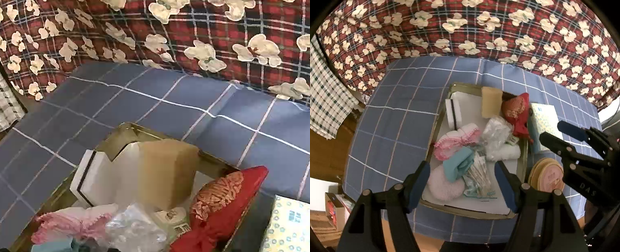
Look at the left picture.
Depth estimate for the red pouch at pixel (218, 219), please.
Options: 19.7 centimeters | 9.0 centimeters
19.7 centimeters
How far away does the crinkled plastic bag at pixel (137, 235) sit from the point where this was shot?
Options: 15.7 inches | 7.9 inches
7.9 inches
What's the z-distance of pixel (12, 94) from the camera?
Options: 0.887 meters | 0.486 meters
0.887 meters
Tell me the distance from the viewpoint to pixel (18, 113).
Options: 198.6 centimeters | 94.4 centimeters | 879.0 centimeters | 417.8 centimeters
94.4 centimeters
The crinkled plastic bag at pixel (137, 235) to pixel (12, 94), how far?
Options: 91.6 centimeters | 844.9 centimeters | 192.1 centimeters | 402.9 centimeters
91.6 centimeters
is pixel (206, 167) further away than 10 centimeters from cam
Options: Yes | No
Yes
